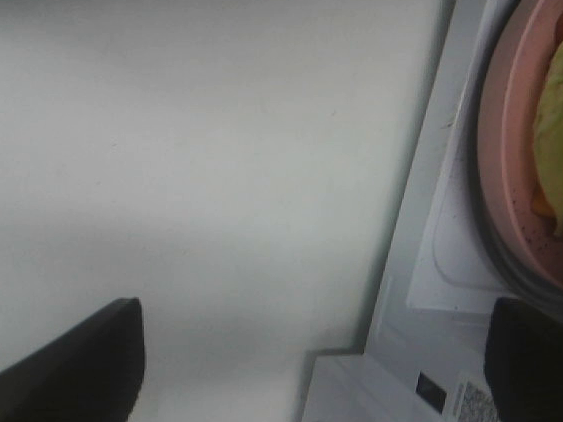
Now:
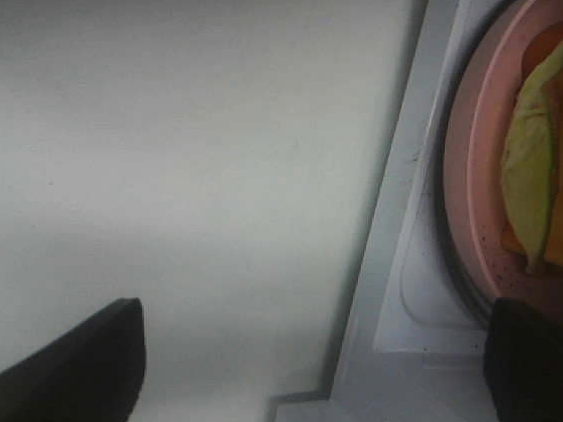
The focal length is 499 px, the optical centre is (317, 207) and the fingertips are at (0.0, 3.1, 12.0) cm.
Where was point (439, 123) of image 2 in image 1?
[474, 90]
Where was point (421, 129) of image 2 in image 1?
[456, 96]
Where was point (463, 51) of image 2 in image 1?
[498, 19]
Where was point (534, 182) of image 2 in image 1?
out of view
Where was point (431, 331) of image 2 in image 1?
[461, 291]
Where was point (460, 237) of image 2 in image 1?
[492, 197]
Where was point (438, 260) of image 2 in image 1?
[469, 223]
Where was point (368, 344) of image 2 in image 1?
[401, 301]
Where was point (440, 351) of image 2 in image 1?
[470, 310]
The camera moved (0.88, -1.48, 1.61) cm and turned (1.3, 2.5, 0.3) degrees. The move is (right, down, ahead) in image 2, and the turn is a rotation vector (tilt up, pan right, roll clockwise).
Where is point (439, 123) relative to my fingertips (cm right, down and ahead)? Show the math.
Same point in image 1: (474, 90)
Lens distortion: small
Corrected for the turn = (474, 90) rotated by (-1.3, -2.5, -0.3) degrees = (449, 103)
Parallax in y = 103 - 123 = -20 px
Pixels from centre = 103 - 207 = -104 px
Depth = (focal length * move down - pixels from centre * move ahead) / parallax = (499 * (-1.48) - (-104) * 1.61) / (-20) = (-738.52 - (-167.44)) / (-20) = -571.08 / (-20) = 28.6 cm
Right of the camera = (x - centre x) * depth / focal length = (439 - 317) * 28.6 / 499 = 7.0 cm
Down from the camera = (y - centre y) * depth / focal length = (123 - 207) * 28.6 / 499 = -4.8 cm
Offset = (right, down, depth) - fingertips = (7.0, -4.8, 28.6) - (0.0, 3.1, 12.0) = (7.0, -7.9, 16.6) cm
Between the fingers? no
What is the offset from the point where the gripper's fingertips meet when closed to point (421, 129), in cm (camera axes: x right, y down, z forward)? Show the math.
Same point in image 1: (456, 96)
Lens distortion: small
Corrected for the turn = (456, 96) rotated by (-1.3, -2.5, -0.3) degrees = (432, 108)
Parallax in y = 108 - 129 = -21 px
Pixels from centre = 108 - 207 = -99 px
Depth = (focal length * move down - pixels from centre * move ahead) / parallax = (499 * (-1.48) - (-99) * 1.61) / (-21) = (-738.52 - (-159.39)) / (-21) = -579.13 / (-21) = 27.6 cm
Right of the camera = (x - centre x) * depth / focal length = (421 - 317) * 27.6 / 499 = 5.8 cm
Down from the camera = (y - centre y) * depth / focal length = (129 - 207) * 27.6 / 499 = -4.3 cm
Offset = (right, down, depth) - fingertips = (5.8, -4.3, 27.6) - (0.0, 3.1, 12.0) = (5.8, -7.4, 15.6) cm
Between the fingers? no
